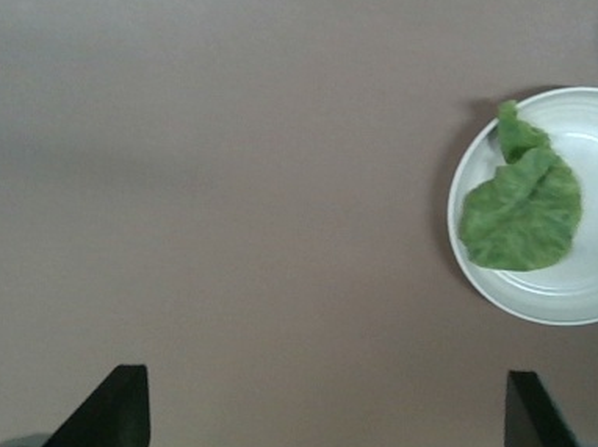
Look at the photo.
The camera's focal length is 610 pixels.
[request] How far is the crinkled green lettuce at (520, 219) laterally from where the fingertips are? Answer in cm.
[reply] Right by 13.6 cm.
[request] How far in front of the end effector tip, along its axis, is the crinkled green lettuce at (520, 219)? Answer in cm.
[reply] ~33.4 cm.
